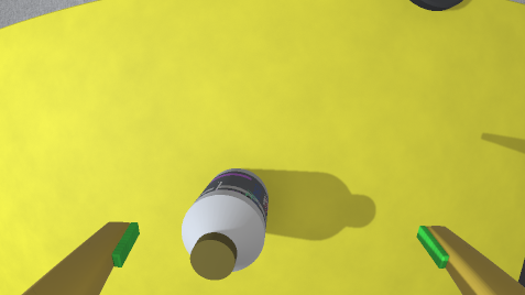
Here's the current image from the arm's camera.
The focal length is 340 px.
Prompt: My fingers vs the bottle: how far apart, left to right? Give it in mm. Number only. Positive means right.
Response: -26

Prompt: Is the fingertip distance to point column 499, row 1 shorter than 600 mm? (yes/no)
Response: yes

Prompt: Exercise: find the lateral displacement from the fingertips to point column 46, row 118. Give it in mm. Number only. Positive means right.
Response: -253

Prompt: distance from fingertips to point column 160, row 214? Give it in mm. Number only.
Response: 292

Prompt: How much approach distance remains between the fingertips and the bottle? Give it in mm. Number only.
Response: 122

